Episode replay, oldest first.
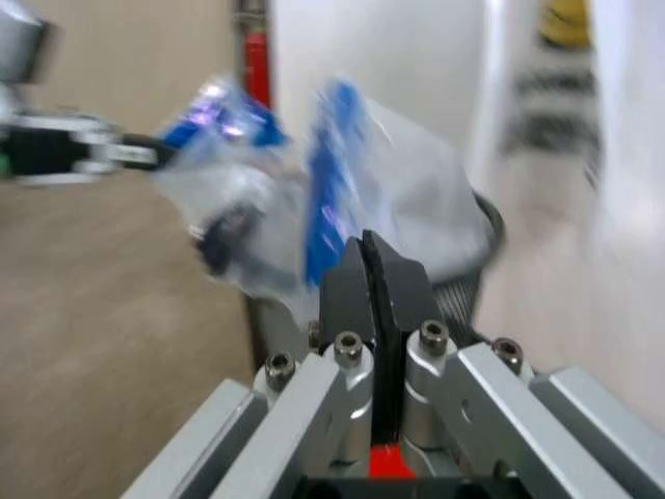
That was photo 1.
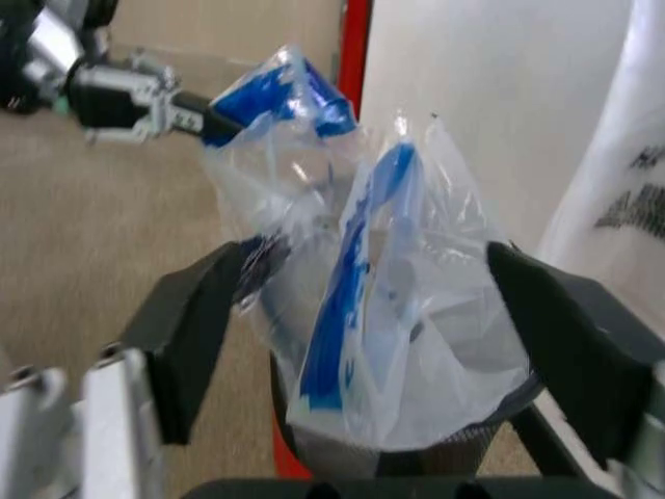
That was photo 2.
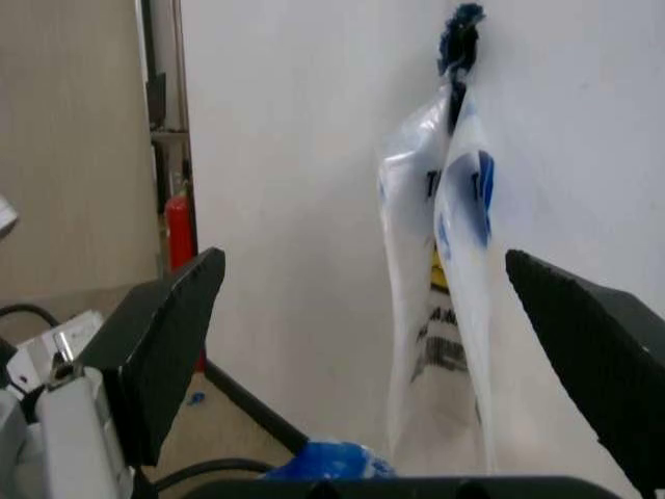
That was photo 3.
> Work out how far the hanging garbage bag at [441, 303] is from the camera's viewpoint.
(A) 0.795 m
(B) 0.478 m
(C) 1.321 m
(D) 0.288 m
B
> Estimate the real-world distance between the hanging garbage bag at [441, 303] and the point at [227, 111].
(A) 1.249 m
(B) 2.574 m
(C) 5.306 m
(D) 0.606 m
D
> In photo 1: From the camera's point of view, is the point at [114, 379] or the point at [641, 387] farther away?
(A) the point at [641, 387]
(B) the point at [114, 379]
B
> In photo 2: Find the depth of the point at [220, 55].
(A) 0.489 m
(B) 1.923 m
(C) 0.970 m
B
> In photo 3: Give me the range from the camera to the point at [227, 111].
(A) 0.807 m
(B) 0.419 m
A
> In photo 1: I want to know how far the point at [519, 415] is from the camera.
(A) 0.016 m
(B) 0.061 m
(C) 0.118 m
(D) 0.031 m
B
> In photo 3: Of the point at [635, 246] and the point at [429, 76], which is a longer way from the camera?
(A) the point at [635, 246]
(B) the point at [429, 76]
B
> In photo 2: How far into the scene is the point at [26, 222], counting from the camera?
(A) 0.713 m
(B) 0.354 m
A
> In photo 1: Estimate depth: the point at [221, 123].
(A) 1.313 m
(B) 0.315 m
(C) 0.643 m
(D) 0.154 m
B
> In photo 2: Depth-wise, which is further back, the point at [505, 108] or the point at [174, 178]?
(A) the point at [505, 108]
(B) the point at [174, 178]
B
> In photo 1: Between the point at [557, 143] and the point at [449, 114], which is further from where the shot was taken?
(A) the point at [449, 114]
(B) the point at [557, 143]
A
